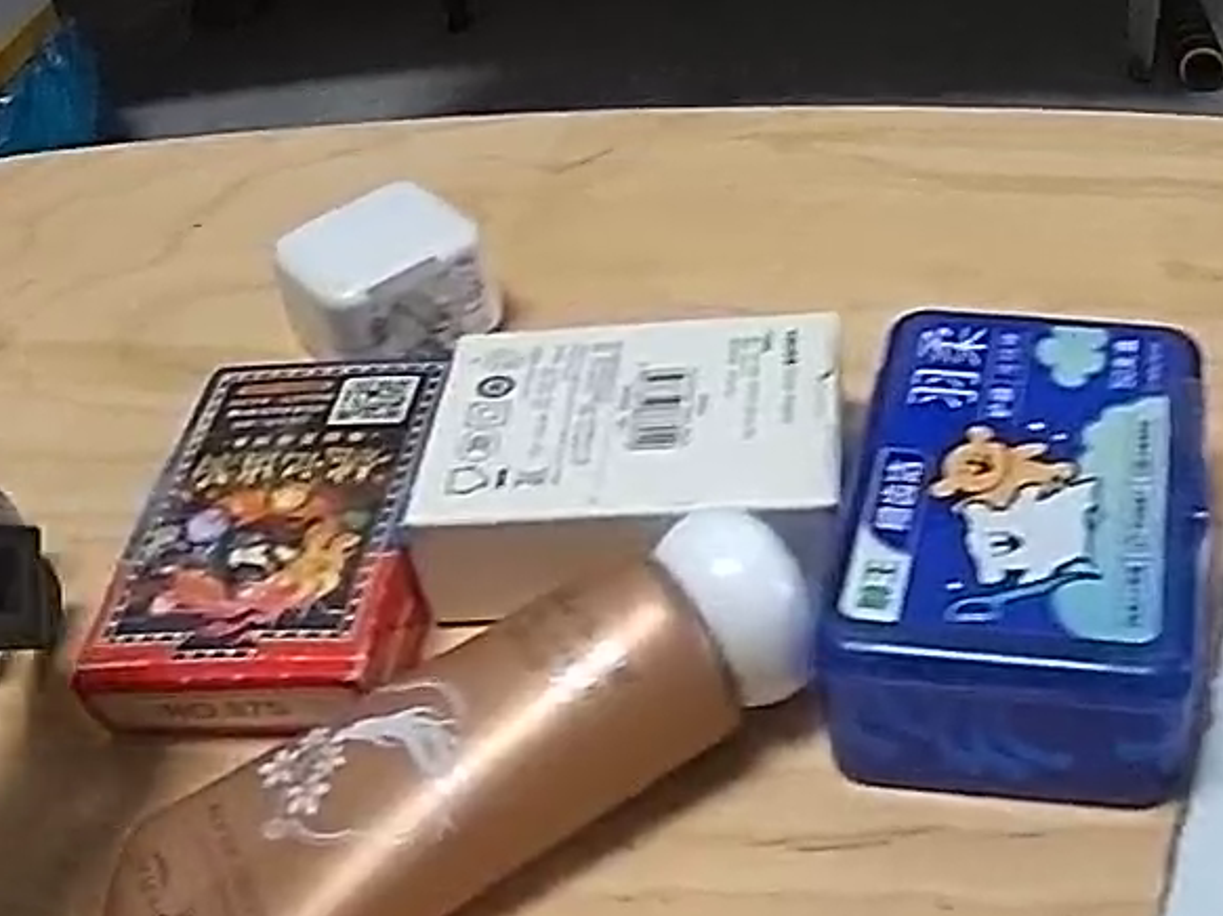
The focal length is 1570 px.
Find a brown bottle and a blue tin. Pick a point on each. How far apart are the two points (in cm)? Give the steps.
Brown bottle: pixel (347, 839), depth ~ 23.1 cm
Blue tin: pixel (1013, 631), depth ~ 23.1 cm
Gap across the image ~ 10.5 cm
Depth gap = 23.1 - 23.1 = 0.0 cm
Total distance = sqrt(gap across the image**2 + depth gap**2) = sqrt(10.5**2 + 0.0**2) = 10.5 cm
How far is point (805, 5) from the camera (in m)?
1.31
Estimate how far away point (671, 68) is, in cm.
125.7
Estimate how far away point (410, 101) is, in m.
1.27
